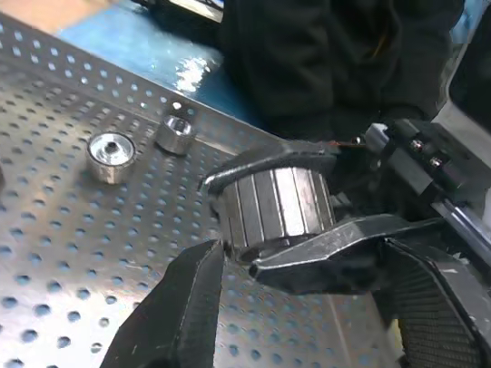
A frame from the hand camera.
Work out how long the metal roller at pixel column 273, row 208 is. 3.9 centimetres
